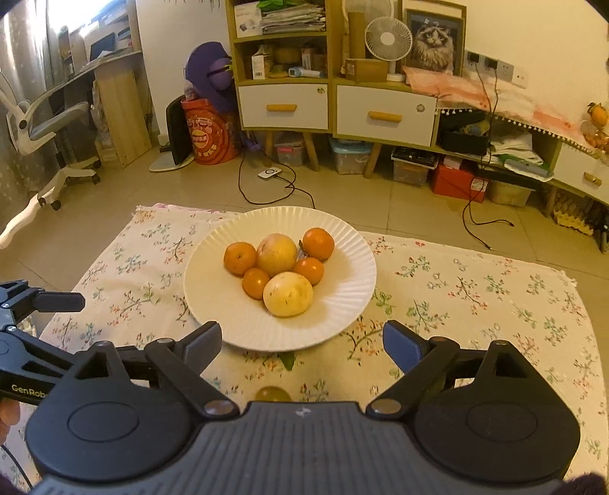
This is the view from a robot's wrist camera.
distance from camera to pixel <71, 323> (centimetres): 28.6
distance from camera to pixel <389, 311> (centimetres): 29.5
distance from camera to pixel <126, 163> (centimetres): 144.5
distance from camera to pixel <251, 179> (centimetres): 114.3
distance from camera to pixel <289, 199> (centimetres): 102.3
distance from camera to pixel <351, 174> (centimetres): 113.6
